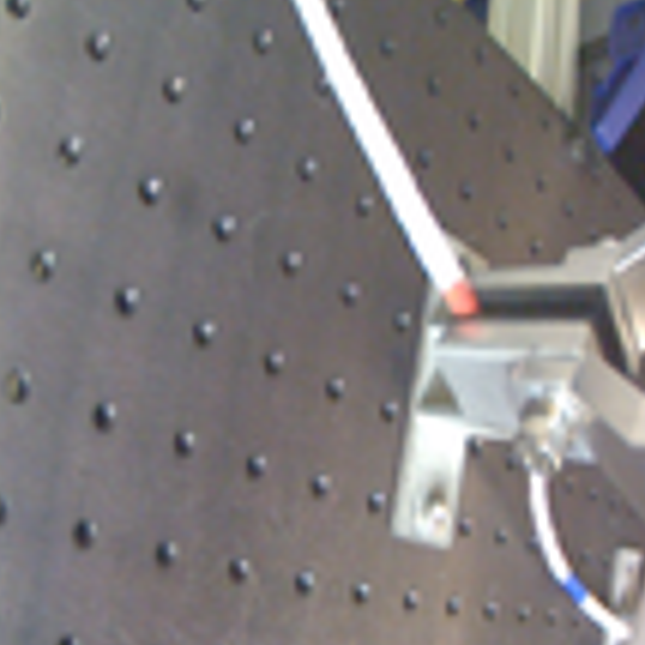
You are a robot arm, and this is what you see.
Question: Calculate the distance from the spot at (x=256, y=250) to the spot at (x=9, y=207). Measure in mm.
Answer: 75mm

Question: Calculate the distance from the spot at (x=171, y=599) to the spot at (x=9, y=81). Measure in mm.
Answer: 116mm

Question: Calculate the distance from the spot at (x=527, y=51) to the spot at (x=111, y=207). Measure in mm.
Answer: 240mm

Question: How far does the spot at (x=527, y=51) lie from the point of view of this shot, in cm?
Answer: 31.5cm

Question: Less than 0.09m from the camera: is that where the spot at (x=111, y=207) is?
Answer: no

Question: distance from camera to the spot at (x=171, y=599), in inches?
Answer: 6.7in

